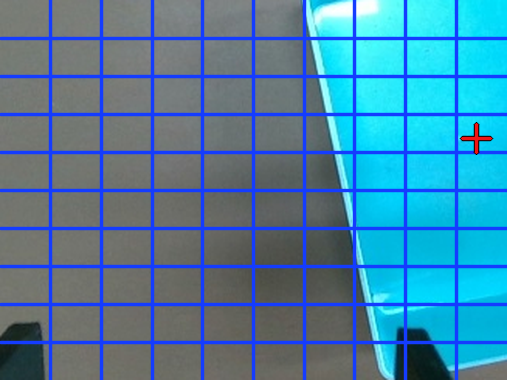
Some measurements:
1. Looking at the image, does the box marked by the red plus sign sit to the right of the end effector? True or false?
true
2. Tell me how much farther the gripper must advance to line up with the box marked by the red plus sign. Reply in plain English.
38.1 cm more.
